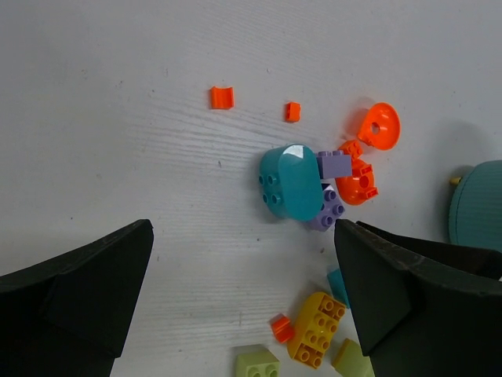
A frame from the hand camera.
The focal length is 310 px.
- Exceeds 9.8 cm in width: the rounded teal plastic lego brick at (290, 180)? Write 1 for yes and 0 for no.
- 0
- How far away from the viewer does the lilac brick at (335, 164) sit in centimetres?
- 26.3 cm.
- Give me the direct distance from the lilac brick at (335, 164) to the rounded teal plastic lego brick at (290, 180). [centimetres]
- 4.8 cm.
